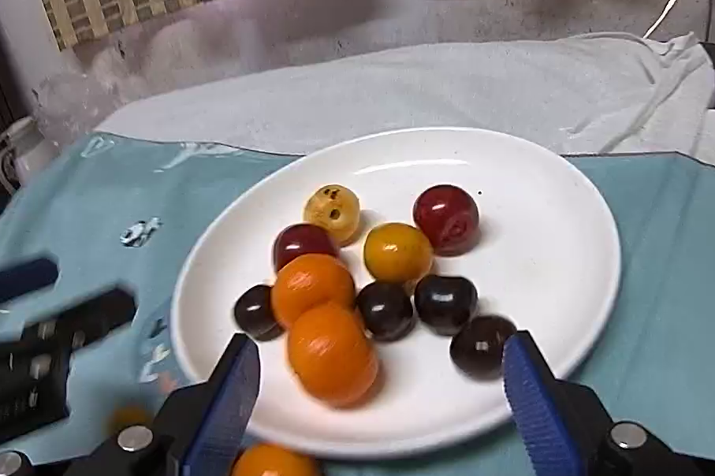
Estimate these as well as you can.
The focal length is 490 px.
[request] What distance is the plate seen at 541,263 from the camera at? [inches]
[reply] approx. 10.5 inches
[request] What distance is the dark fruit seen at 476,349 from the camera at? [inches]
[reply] approx. 8.2 inches
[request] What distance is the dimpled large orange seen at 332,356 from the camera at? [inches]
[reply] approx. 8.0 inches
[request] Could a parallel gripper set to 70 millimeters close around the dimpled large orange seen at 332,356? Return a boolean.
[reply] true
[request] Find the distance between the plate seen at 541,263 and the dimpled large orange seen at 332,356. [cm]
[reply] approx. 13.3 centimeters
